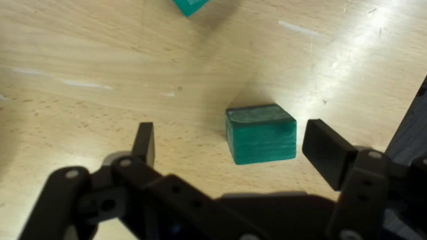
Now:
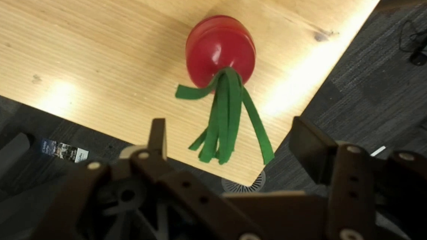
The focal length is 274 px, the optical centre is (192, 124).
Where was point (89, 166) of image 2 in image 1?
on the gripper
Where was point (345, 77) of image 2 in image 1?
hidden
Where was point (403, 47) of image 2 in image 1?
hidden
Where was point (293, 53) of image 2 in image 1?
hidden
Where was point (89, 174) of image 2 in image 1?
on the gripper
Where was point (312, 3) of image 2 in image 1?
hidden
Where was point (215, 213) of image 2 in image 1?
on the gripper
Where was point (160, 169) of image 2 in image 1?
on the gripper
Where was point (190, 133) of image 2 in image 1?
out of view
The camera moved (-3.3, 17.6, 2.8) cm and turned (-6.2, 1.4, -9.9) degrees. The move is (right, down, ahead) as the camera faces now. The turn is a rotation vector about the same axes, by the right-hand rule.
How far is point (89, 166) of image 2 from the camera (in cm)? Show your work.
In image 1: it moves with the camera, so can't triangulate
Estimated depth ~ 10.7 cm
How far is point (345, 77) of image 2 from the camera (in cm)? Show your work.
In image 1: hidden, so can't triangulate
Estimated depth ~ 115.2 cm
